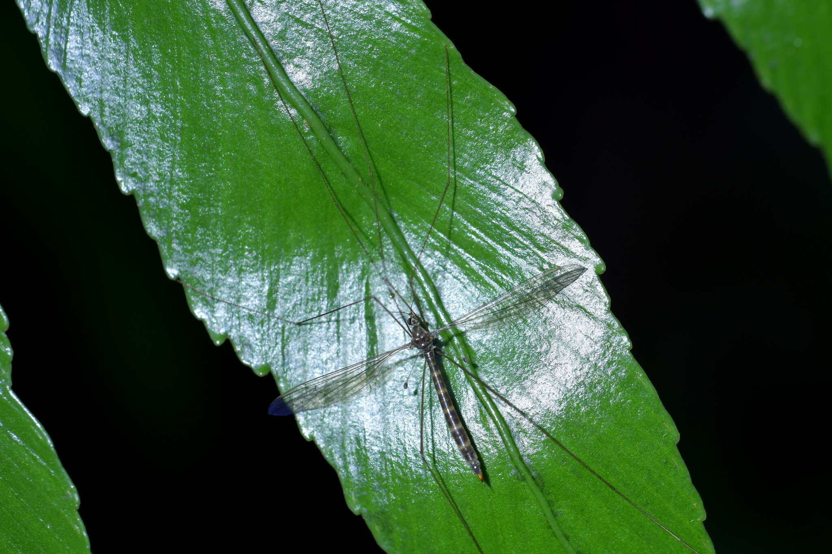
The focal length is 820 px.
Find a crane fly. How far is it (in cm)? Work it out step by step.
Position in the image: (426, 347)
Endpoints: (274, 414), (583, 270)
Span in the image = sqrt((583 - 274)^2 + (414 - 270)^2) = 341 px
Physical span ≈ 3.2 cm
Depth = focal length * physical span / span in the image = 820 * 3.2 / 341 = 7.7 cm
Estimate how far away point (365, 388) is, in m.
0.078
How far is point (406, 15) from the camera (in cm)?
7.3
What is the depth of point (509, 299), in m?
0.077
